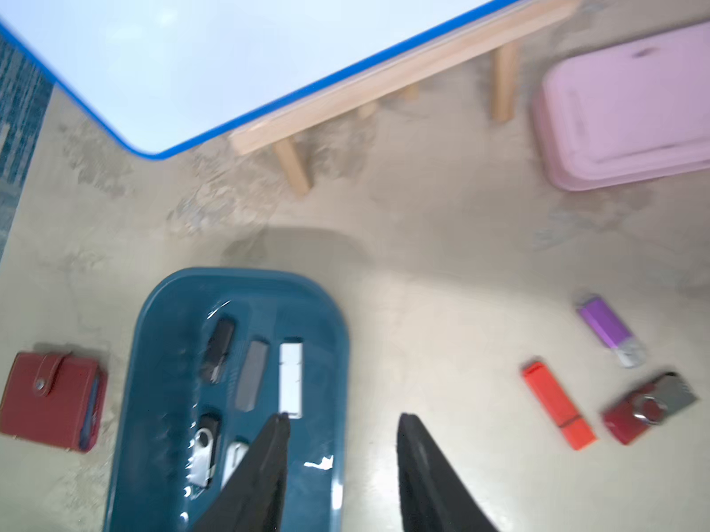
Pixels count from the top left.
the camera and the surface at <487, 244> less than 15 in apart? True or false?
True
The surface at <635, 287> closer than 6 in to the lens? True or false?
False
I want to know how far the surface at <233, 451> is from the surface at <635, 287>.
~13.3 in
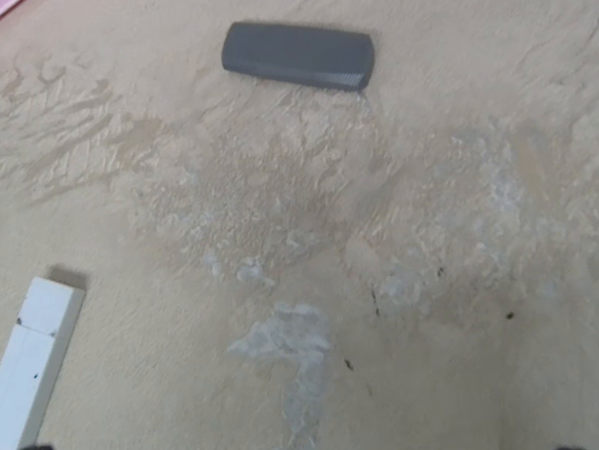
the camera and the surface at <144, 441> less than 3.5 in apart? True or false?
False
The surface at <581, 405> closer than 8 in to the lens? True or false?
True
I want to know how far the surface at <187, 249> is from the surface at <106, 262>.
~1.3 in
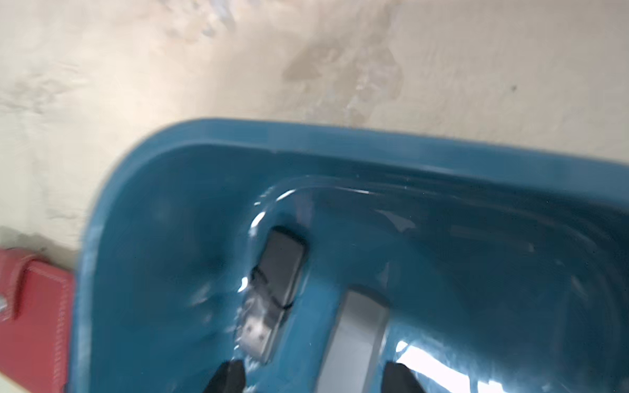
the camera and the surface at <135, 71> less than 10 in apart? True or false?
True
The surface at <536, 288> closer than 10 in to the lens? True or false?
True
I want to know how far the surface at <166, 150> is from the surface at <536, 288>.
~4.5 in
